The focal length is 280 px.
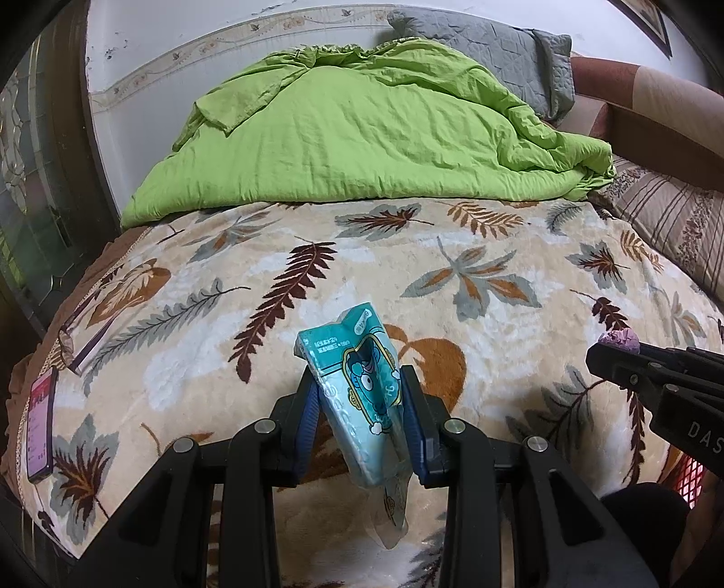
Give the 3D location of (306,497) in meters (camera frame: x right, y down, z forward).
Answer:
(-0.033, 0.117, 0.134)

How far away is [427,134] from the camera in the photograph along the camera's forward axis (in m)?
0.535

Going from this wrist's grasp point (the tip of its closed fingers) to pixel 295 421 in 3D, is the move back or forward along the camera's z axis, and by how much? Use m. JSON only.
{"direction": "back", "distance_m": 0.049}

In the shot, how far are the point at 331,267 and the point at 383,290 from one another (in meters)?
0.075

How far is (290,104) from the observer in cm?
49.1

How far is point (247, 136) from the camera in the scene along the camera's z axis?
48.0 centimetres

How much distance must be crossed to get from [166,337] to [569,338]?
1.353 ft

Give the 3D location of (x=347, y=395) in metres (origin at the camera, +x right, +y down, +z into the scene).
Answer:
(-0.005, 0.037, 0.105)

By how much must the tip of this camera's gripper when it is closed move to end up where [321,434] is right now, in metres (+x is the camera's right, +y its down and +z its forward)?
(-0.025, 0.052, 0.037)

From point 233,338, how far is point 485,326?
23.4 cm

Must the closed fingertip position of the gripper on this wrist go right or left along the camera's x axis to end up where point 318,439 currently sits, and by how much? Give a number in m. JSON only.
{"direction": "left", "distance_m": 0.027}

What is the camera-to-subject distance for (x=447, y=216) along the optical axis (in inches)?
17.17

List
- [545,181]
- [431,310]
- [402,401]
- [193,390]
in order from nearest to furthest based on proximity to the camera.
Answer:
[402,401]
[193,390]
[431,310]
[545,181]

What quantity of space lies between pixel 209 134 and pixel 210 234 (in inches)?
11.38

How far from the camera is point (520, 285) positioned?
11.18 inches

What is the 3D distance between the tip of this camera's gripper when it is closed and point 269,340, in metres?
0.134

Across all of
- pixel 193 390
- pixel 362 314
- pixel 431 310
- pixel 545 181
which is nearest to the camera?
pixel 362 314

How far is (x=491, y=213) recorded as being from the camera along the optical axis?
441 millimetres

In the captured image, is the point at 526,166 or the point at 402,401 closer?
the point at 402,401

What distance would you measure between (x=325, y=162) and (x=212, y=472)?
53.0cm

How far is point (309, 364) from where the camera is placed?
0.355ft

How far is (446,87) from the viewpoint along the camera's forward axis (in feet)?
1.813

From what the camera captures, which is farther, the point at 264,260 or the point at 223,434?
the point at 264,260

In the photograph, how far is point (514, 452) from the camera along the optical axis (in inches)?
2.61

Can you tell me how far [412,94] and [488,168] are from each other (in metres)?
0.271

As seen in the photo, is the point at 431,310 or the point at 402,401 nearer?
the point at 402,401

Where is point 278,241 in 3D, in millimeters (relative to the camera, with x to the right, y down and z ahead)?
(-116, -85, 373)
